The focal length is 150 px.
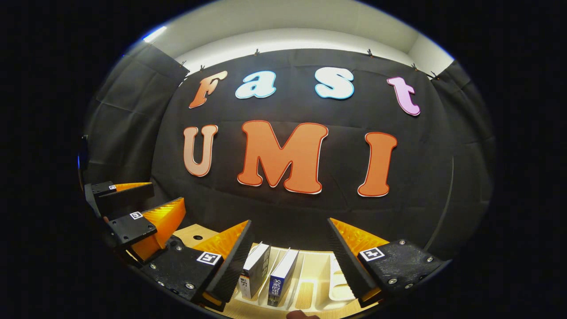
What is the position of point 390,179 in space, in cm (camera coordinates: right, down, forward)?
(44.2, 7.5, 47.1)

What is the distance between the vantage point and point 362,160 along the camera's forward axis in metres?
0.490

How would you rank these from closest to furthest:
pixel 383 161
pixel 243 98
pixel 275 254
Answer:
1. pixel 275 254
2. pixel 383 161
3. pixel 243 98

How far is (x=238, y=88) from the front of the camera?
0.613 meters

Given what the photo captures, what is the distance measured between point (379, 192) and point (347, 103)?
0.434 meters

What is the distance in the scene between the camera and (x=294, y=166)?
54.4 centimetres

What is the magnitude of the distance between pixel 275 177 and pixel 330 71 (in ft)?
2.007

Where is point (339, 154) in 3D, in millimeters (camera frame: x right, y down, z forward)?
(208, -38, 507)

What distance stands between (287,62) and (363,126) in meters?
0.530

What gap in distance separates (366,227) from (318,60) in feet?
3.136

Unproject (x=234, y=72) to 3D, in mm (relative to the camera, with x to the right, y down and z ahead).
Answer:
(-293, -602, 629)

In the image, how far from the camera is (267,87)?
57.9cm

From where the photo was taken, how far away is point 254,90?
1.946ft

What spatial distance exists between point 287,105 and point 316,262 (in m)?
0.668

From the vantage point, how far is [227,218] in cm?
65.2

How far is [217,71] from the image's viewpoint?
25.59 inches

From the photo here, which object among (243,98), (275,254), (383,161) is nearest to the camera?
(275,254)

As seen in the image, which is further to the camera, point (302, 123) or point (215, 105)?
point (215, 105)

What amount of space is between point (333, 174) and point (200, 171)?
2.130 feet

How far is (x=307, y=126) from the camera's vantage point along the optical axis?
52.6 cm

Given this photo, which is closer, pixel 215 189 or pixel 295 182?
pixel 295 182

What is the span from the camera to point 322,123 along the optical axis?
1.697 ft

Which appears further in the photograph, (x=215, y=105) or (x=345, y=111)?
(x=215, y=105)
